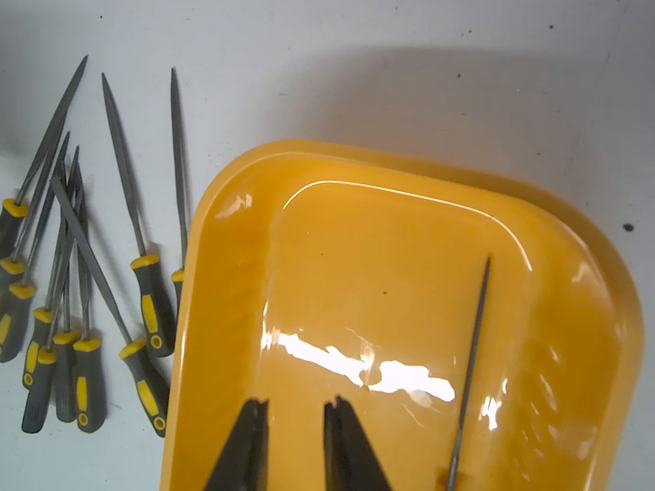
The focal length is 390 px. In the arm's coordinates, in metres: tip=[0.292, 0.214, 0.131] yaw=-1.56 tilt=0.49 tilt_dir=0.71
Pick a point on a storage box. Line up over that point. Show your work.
Storage box: pixel (362, 274)
Spot straight below the gripper: (364, 277)
Gap right in the image ≈ -0.002 m
Gap up in the image ≈ 0.001 m
Image right, in the arm's axes = (cos(yaw), sin(yaw)) = (cos(-1.56), sin(-1.56)) = (0.011, -1.000)
Image up, in the arm's axes = (-sin(yaw), cos(yaw)) = (1.000, 0.011)
Move = gap right × image right + gap up × image up = -0.002 × (0.011, -1.000) + 0.001 × (1.000, 0.011) = (0.001, 0.002) m
Goal = tip + move = (0.292, 0.214) + (0.001, 0.002) = (0.293, 0.216) m
Length of the move = √(0.001² + 0.002²) = 0.002 m
Lined up before moving (within 0.02 m)? 0.002 < 0.02, so yes
